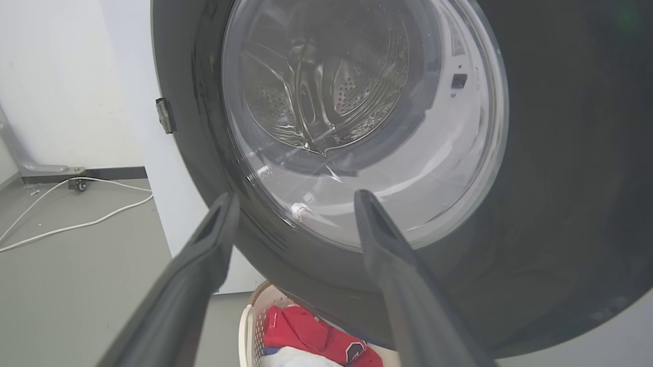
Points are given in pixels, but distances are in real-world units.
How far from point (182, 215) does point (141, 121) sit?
17.7 centimetres

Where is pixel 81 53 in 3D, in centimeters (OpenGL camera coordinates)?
(-74.4, 39.7, -81.7)

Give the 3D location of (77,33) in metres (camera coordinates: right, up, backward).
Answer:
(-0.735, 0.444, -0.790)

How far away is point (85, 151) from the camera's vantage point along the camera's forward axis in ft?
3.20

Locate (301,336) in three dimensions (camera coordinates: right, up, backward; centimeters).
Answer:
(-4.2, -25.0, -47.6)

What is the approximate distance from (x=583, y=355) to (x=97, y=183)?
4.863 feet

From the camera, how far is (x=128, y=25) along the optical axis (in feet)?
1.12

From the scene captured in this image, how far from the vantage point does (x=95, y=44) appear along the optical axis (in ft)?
2.67

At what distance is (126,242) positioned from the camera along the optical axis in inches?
31.14

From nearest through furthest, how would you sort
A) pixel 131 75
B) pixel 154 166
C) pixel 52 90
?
pixel 131 75
pixel 154 166
pixel 52 90

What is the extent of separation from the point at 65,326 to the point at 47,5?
2.824 feet

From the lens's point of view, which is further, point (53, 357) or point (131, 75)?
point (53, 357)

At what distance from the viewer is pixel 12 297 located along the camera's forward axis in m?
0.61

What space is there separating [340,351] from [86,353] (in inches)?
19.62

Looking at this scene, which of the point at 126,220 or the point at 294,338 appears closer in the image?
the point at 294,338

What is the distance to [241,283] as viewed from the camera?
0.62 metres

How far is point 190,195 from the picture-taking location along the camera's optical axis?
486 mm

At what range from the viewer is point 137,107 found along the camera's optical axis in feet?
1.30

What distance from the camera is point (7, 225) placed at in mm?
807

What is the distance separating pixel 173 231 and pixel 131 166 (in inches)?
27.57

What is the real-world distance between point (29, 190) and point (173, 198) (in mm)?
937

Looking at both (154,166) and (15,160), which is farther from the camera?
(15,160)

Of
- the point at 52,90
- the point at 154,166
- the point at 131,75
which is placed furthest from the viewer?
the point at 52,90
